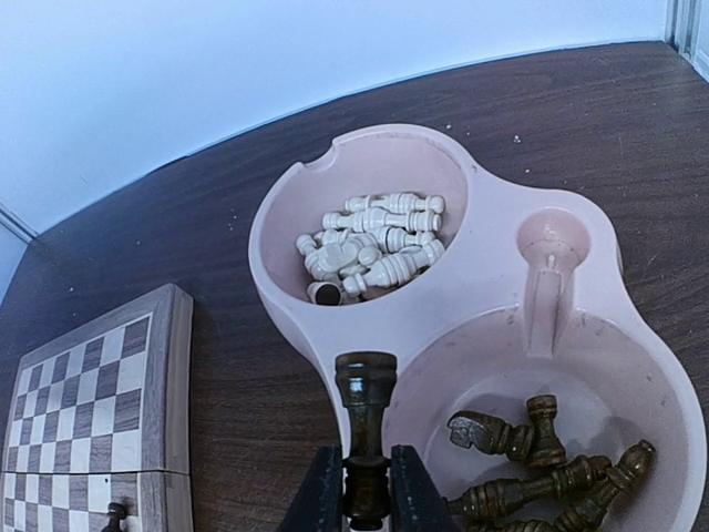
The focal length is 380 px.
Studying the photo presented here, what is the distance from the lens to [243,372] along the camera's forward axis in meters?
0.23

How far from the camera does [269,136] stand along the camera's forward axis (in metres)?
0.38

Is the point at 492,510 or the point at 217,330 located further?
the point at 217,330

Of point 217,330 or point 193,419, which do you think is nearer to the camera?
point 193,419

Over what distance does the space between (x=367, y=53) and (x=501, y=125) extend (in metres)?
0.18

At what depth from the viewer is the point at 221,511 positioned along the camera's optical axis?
0.18 m

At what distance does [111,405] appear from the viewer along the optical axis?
0.22 m

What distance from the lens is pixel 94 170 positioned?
490 mm

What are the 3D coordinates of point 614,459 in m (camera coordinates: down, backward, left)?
(0.086, -0.123, -0.112)

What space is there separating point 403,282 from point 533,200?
80mm

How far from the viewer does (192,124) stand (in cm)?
43.2

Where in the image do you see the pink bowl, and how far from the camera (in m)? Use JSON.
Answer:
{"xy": [277, 266], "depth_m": 0.217}

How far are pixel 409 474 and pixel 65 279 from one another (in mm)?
535

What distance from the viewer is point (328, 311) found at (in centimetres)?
17.0

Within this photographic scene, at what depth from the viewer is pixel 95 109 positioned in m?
0.40

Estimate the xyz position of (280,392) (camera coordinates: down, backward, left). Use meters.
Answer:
(0.078, -0.213, 0.047)

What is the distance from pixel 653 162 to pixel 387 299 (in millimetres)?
217

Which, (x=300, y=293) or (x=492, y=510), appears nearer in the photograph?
(x=492, y=510)
